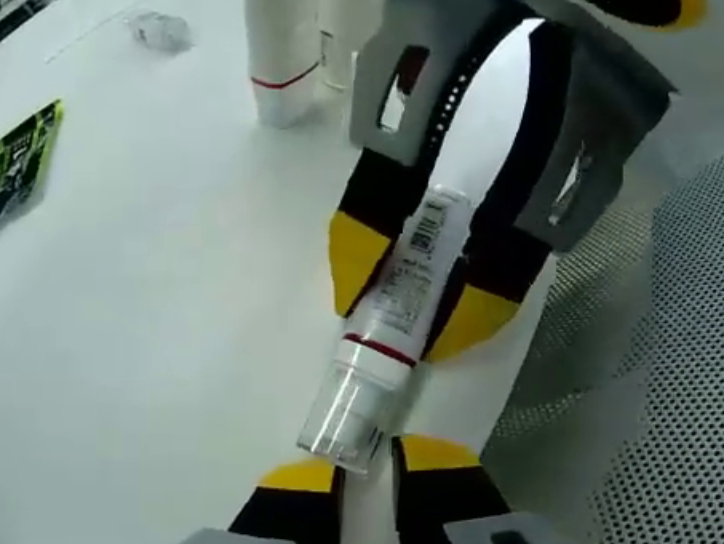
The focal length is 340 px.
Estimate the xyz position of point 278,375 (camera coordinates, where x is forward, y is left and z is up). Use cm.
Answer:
(13.1, 3.4, -4.2)

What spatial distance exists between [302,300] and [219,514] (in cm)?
10.1

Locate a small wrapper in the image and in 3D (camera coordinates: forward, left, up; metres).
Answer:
(160, 29), at (0.198, 0.173, 0.213)

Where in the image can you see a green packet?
[8, 173]

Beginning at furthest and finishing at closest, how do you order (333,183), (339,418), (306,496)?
(333,183), (339,418), (306,496)

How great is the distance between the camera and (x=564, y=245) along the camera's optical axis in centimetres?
9.4

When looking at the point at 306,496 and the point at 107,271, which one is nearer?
the point at 306,496

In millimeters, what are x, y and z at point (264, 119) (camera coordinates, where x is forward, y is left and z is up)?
(183, 58, 92)

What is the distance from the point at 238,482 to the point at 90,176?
0.196 m

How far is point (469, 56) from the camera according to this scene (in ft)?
0.249

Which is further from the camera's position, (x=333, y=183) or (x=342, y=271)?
(x=333, y=183)

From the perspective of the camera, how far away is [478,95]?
0.766 feet

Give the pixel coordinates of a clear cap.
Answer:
(349, 410)

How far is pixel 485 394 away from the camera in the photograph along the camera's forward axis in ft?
0.459

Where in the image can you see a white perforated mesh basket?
[704, 381]

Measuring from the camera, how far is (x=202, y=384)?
4.89 inches

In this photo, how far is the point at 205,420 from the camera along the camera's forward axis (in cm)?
11.9

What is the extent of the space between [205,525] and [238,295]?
10.4 cm

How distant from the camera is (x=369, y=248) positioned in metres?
0.112

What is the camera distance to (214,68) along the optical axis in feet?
0.690

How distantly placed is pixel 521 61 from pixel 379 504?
1.316 ft

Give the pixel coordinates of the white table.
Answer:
(144, 301)
